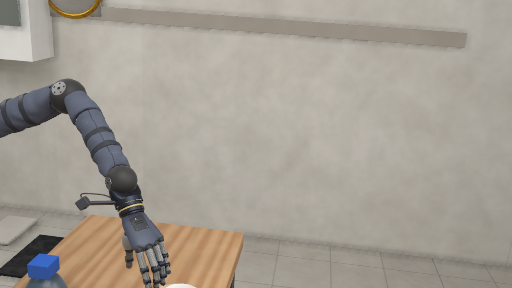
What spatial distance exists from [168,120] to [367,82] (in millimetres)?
1261

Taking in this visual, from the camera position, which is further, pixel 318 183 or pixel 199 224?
pixel 199 224

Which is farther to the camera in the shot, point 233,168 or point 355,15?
point 233,168

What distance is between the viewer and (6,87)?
10.473 feet

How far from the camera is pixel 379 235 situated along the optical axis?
3.155 metres

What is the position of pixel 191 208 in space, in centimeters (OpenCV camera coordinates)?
(-43.5, 43.5, 327.7)

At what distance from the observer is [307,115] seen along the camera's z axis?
2.983 metres

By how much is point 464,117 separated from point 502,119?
213mm

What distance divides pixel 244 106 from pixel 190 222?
90.2 centimetres

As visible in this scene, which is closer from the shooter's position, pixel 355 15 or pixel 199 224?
pixel 355 15

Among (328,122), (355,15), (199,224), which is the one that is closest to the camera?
(355,15)

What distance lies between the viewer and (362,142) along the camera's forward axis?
9.803 feet

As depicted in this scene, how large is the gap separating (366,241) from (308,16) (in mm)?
1485

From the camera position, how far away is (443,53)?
2.773 metres

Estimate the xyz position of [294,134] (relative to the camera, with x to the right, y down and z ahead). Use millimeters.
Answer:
(240, -59, 3030)

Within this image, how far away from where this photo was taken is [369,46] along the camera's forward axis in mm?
2815

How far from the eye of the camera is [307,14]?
2807 millimetres

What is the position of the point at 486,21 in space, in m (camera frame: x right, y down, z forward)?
(1.278, -0.679, 2.693)

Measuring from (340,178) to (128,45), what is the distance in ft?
5.122

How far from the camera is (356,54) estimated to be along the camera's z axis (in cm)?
283.7

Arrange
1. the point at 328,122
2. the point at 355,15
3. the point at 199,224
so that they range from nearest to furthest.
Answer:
the point at 355,15
the point at 328,122
the point at 199,224

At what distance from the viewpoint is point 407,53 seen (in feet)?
9.181

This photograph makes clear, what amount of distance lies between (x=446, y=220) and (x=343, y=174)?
712 mm
